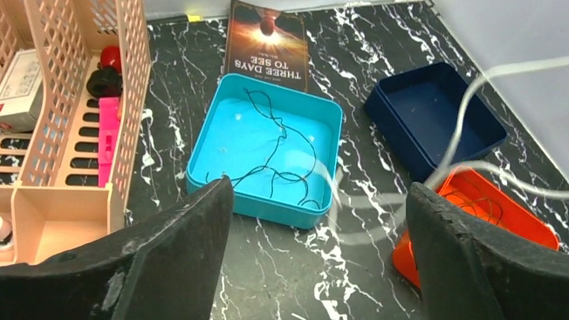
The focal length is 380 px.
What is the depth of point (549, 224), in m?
0.635
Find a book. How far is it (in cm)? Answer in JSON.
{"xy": [265, 36], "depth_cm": 67.2}
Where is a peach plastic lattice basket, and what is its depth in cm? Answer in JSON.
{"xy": [50, 1], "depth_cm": 40.5}
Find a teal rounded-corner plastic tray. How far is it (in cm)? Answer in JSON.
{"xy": [240, 133], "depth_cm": 56.0}
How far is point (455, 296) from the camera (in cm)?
9.5
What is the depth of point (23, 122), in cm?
44.8
